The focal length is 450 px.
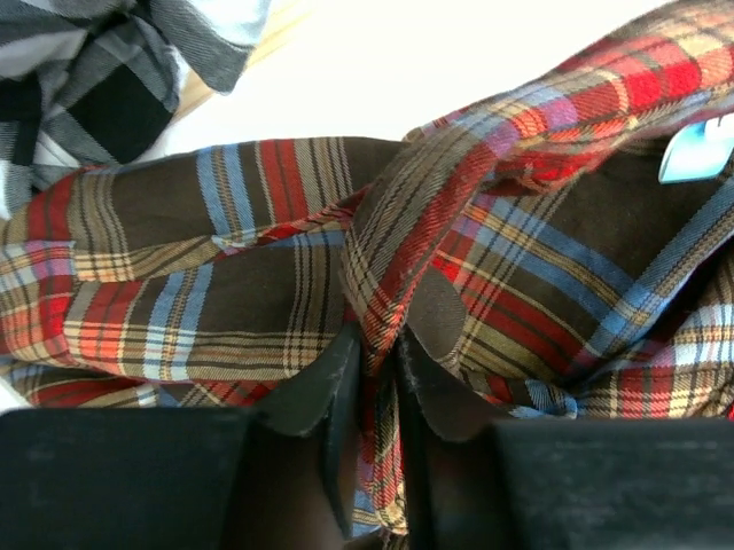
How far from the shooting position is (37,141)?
21.7 cm

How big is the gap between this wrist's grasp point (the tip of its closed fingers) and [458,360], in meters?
0.064

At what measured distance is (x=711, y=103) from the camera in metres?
0.119

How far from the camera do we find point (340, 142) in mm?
212

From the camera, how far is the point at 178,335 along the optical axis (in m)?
0.209

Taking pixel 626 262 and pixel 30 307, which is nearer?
pixel 626 262

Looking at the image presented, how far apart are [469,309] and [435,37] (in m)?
0.275

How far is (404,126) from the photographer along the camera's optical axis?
34.7 cm

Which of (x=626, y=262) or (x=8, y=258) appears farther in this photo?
(x=8, y=258)

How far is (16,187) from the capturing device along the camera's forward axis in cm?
21.5

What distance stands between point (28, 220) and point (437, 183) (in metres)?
0.212

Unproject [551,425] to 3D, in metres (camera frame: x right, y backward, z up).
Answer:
(0.013, -0.034, -0.011)

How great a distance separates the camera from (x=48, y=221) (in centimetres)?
21.6

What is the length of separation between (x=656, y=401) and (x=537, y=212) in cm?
8.6

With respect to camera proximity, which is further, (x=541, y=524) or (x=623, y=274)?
(x=623, y=274)

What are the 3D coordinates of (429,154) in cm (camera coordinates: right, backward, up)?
(1.5, -12.0, 3.3)

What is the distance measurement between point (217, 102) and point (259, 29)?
0.633 feet

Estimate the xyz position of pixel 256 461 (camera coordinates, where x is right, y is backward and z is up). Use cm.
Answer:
(-1.1, -4.1, -1.7)

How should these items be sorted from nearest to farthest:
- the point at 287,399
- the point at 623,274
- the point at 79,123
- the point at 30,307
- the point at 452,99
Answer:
the point at 287,399
the point at 623,274
the point at 30,307
the point at 79,123
the point at 452,99

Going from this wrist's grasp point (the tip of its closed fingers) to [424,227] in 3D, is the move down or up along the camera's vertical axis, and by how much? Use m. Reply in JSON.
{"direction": "up", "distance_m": 0.031}

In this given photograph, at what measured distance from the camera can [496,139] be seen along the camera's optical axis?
0.353 ft

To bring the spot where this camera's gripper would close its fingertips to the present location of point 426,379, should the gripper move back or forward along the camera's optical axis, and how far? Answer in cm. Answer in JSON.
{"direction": "back", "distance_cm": 5.4}

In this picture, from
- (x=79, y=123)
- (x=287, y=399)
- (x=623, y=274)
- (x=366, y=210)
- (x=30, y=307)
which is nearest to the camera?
(x=287, y=399)

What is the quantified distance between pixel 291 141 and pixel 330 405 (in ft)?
0.536

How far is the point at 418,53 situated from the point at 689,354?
305 mm

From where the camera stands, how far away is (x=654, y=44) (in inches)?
4.55

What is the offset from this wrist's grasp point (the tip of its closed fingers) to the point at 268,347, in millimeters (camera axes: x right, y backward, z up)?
(-48, -52, -13)
